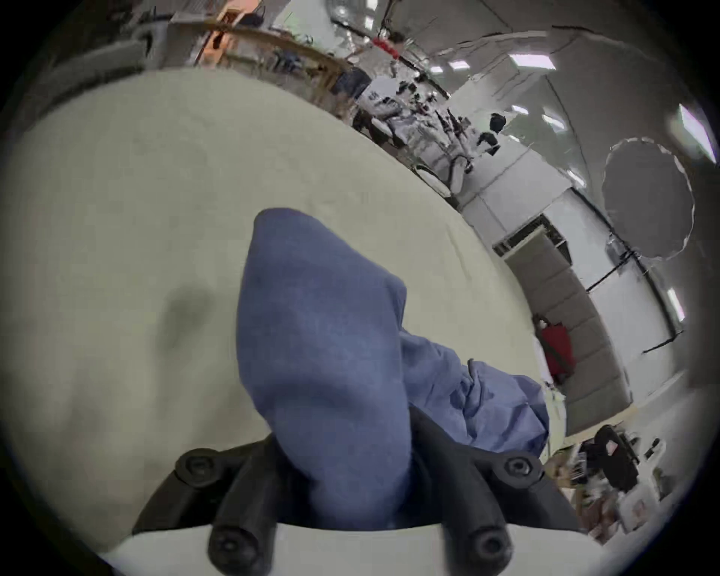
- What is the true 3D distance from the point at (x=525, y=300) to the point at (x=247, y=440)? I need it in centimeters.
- Roughly 129.1 cm.
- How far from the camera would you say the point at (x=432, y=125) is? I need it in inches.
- It's about 128.7 in away.
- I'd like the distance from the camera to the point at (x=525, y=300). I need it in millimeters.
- Looks like 943 mm.
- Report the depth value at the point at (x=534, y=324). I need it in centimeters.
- Maybe 79.4 cm.
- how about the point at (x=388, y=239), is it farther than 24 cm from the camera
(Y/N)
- Y
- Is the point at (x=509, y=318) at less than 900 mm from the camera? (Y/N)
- Y
